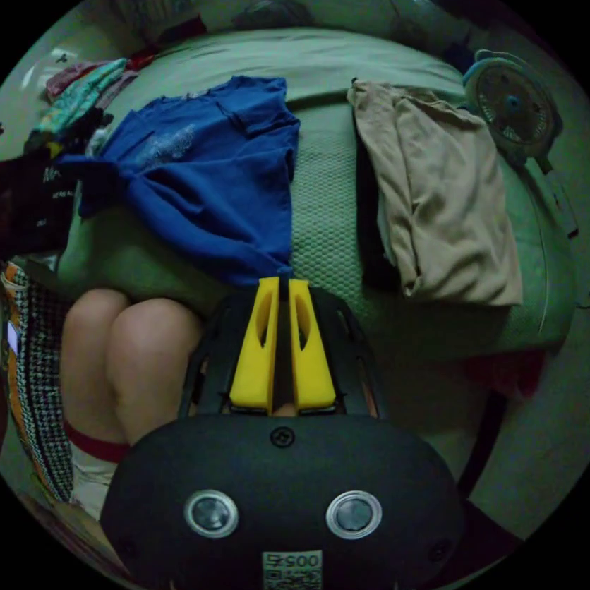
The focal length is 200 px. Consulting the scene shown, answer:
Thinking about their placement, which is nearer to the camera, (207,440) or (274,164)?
(207,440)

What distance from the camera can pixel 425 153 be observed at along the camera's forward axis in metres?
0.191

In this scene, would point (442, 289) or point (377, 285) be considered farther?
point (377, 285)

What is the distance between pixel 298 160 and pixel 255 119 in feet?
0.413

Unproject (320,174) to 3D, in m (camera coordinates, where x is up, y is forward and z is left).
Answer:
(0.180, 0.262, -0.039)

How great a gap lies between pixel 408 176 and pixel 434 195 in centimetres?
3.9

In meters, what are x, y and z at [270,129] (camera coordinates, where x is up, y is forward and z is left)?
(0.288, 0.269, 0.041)

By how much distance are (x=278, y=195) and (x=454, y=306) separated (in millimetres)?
296

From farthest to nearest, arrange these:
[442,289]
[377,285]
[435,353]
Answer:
1. [435,353]
2. [377,285]
3. [442,289]

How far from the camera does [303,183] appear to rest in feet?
0.860

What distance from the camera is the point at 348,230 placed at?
0.794 feet

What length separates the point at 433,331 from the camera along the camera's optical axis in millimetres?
243

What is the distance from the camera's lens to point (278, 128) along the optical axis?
0.267 m

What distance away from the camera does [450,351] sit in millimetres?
263

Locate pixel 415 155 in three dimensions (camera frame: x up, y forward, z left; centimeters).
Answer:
(18.1, 19.1, -16.0)

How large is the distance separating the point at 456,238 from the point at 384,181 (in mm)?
110

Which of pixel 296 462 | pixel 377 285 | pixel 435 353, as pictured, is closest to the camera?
pixel 296 462

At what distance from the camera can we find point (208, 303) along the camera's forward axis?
0.823 feet

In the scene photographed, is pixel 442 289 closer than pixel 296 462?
No

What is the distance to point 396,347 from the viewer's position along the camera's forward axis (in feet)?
0.847

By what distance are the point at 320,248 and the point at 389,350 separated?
175 mm

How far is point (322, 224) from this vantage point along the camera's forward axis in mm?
245

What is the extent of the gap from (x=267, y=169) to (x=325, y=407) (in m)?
0.294
